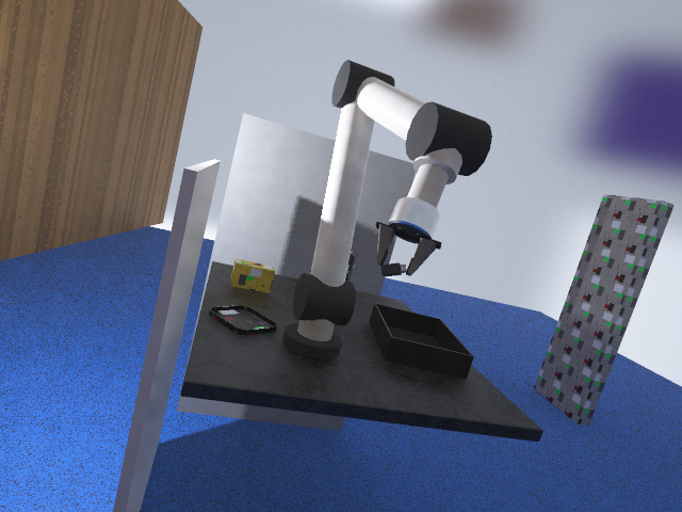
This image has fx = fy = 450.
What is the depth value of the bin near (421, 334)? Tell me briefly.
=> Estimated at 1.41 meters.
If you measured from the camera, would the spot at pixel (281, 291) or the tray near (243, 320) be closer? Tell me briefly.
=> That would be the tray near (243, 320).
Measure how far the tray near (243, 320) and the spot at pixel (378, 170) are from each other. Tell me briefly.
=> It comes to 1.06 meters.
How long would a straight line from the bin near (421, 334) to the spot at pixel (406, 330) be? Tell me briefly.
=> About 0.05 meters, straight-line.
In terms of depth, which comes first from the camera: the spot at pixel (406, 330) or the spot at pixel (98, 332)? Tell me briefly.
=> The spot at pixel (406, 330) sits closer.
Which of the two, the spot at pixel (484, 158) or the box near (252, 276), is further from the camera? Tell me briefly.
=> The box near (252, 276) is the more distant one.
